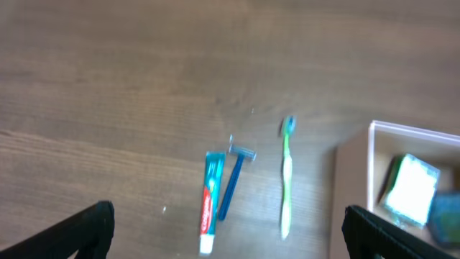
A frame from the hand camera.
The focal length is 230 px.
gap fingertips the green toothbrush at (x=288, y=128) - 313 mm
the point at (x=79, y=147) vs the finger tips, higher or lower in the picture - higher
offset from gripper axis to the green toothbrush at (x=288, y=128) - 96 mm to the right and 97 mm down
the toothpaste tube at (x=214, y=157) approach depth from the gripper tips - 248 mm
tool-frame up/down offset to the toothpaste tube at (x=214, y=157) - 134 mm down
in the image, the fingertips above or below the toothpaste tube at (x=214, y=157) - below
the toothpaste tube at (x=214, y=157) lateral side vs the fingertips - left
